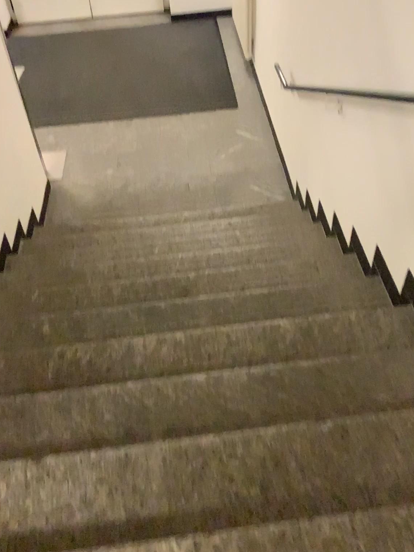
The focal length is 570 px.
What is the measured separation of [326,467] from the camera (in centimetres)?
148

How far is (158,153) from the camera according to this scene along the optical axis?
16.2 feet

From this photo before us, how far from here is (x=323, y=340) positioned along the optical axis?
2.10 meters

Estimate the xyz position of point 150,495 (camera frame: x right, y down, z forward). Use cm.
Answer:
(-14, 54, 144)

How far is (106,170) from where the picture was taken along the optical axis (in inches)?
187

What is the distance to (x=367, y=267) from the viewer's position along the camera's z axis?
2.76 metres

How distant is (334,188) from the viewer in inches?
122

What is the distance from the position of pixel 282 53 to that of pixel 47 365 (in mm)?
2852

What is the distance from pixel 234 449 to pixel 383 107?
1499mm

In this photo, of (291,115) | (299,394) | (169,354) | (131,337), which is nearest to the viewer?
(299,394)

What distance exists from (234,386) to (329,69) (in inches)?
75.2

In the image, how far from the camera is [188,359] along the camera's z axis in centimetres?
202

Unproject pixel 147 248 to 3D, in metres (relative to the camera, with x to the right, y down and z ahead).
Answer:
(-0.35, -0.16, 3.41)

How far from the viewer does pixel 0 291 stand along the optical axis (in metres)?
2.85

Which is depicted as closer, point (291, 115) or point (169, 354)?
point (169, 354)

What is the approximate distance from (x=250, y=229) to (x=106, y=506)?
2.37 m

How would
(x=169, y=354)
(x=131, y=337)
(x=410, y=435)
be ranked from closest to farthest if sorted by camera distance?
(x=410, y=435) < (x=169, y=354) < (x=131, y=337)

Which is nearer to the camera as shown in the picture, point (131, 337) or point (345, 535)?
point (345, 535)

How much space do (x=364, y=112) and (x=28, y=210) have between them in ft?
7.91

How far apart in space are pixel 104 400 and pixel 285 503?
2.33 ft

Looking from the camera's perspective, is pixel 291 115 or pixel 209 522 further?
pixel 291 115

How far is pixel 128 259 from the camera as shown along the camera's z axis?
325 centimetres

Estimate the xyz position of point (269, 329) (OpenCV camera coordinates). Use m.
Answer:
(0.24, 0.20, 2.19)
